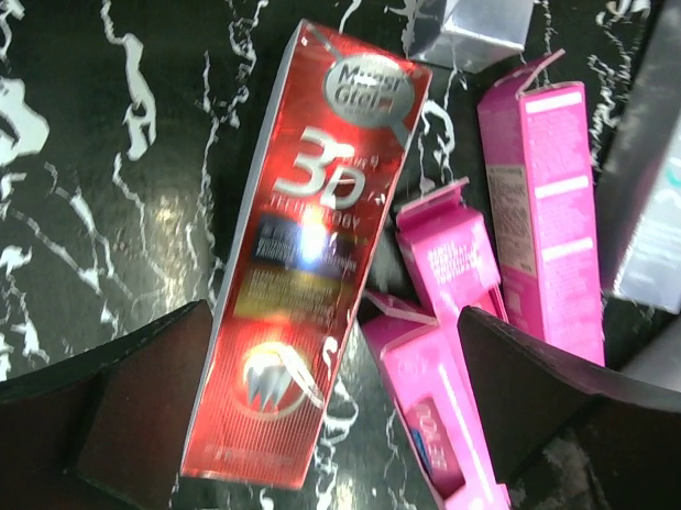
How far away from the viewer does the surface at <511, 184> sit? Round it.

I'd say 8 in.

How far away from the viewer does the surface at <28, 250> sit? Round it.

I'd say 8 in.

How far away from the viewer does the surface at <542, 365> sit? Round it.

I'd say 4 in.

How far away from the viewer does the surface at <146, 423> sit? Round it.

I'd say 4 in.

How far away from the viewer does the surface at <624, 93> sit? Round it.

I'd say 9 in.

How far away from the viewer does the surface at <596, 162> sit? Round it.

I'd say 9 in.

